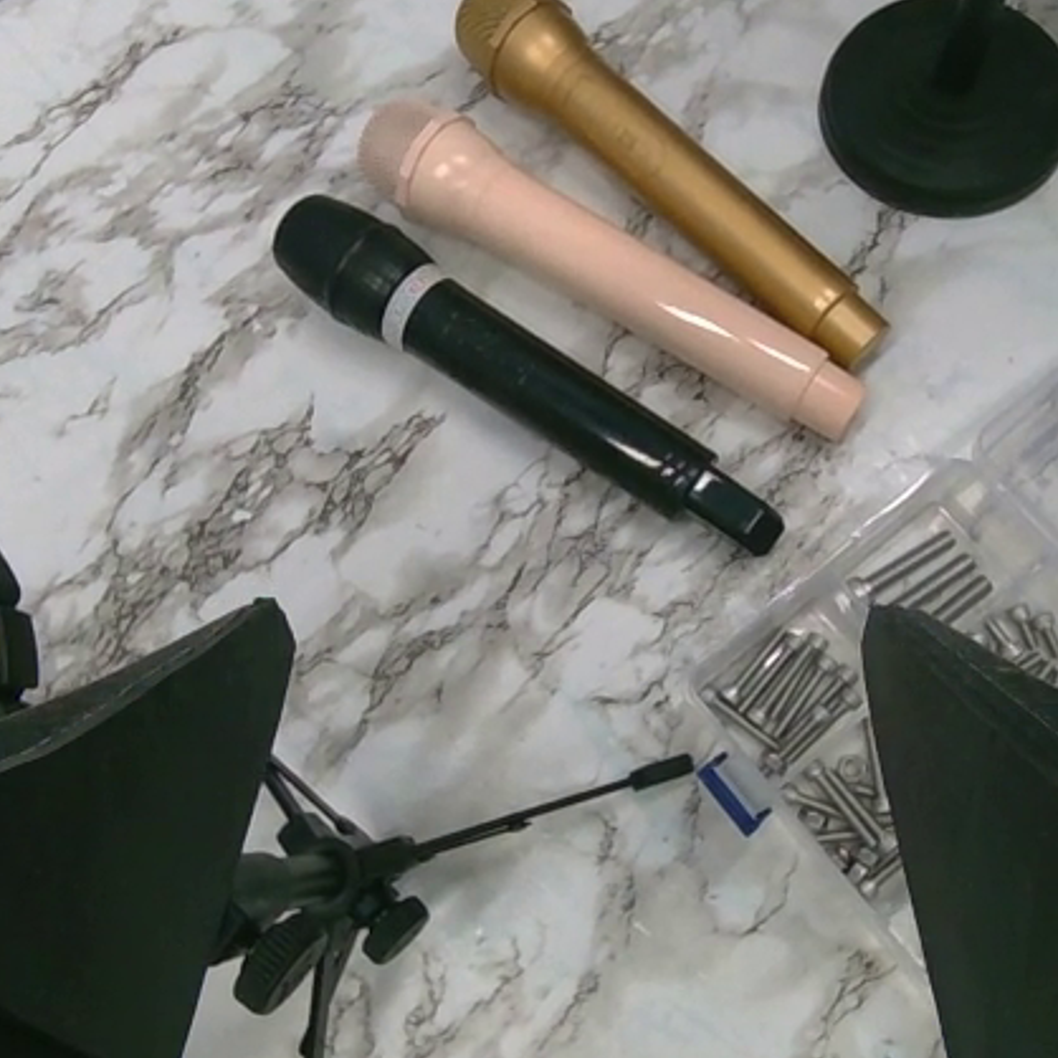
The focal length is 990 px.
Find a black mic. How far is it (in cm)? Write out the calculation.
Location: (345, 256)
Endpoints: (282, 218), (773, 545)
Apparent size = √((773 − 282)² + (545 − 218)²) = 590 px
Physical size ≈ 23.7 cm
Depth = focal length × physical size / apparent size = 990 × 23.7 / 590 = 39.8 cm
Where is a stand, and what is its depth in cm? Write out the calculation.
Location: (947, 94)
Endpoints: (828, 67), (1055, 47)
Apparent size = √((1055 − 828)² + (67 − 47)²) = 228 px
Physical size ≈ 9.9 cm
Depth = focal length × physical size / apparent size = 990 × 9.9 / 228 = 43.0 cm
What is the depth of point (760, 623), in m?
0.376
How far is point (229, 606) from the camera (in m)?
0.395
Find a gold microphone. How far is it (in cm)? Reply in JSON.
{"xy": [520, 36], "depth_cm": 41.8}
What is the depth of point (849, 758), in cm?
35.8
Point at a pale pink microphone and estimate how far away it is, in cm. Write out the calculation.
Location: (429, 158)
Endpoints: (365, 128), (862, 395)
Apparent size = √((862 − 365)² + (395 − 128)²) = 564 px
Physical size ≈ 23.2 cm
Depth = focal length × physical size / apparent size = 990 × 23.2 / 564 = 40.7 cm
